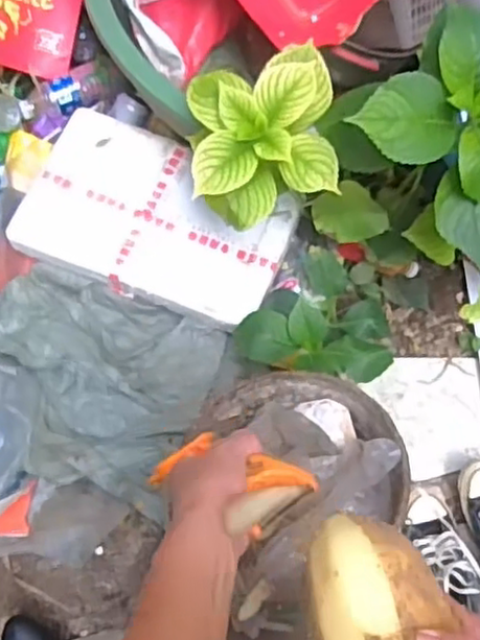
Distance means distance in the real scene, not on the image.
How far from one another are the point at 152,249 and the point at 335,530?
0.849 metres

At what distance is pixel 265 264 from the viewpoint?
121.3cm

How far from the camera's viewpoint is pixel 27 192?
125.4cm

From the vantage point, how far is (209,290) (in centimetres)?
119.1

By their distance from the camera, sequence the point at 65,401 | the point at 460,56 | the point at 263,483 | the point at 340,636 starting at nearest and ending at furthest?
1. the point at 340,636
2. the point at 263,483
3. the point at 460,56
4. the point at 65,401

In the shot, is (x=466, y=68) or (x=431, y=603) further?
(x=466, y=68)

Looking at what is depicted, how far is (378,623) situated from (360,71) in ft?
3.253

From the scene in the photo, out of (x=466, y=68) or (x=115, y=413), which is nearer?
(x=466, y=68)

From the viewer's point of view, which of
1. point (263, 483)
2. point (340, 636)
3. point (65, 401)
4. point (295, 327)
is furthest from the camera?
point (65, 401)

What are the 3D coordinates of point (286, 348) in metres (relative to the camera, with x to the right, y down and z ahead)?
(0.071, 0.045, 1.080)

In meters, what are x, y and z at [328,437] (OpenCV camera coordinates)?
(0.117, 0.156, 0.920)

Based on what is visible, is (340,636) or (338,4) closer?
(340,636)

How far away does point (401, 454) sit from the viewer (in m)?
0.837

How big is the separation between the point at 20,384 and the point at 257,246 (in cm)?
45.9

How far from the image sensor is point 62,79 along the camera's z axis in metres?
1.307

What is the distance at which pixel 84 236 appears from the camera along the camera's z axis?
3.967ft

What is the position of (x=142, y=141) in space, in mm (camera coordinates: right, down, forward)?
(-165, -303, 1271)

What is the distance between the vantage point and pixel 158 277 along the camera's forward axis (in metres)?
1.198

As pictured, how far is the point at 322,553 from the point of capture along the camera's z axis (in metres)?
0.406

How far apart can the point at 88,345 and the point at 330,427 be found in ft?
1.545

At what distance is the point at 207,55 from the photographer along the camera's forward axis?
1.300 metres

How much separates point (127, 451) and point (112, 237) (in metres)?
0.357

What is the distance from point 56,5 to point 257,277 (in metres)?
0.589
